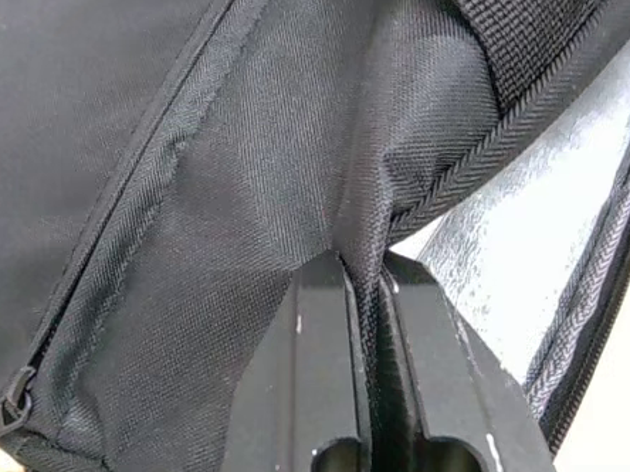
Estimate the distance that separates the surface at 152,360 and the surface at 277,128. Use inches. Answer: 2.0 inches
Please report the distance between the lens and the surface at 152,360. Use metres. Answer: 0.108 metres
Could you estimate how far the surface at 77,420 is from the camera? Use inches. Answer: 4.3 inches
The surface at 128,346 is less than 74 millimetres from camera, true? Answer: Nope
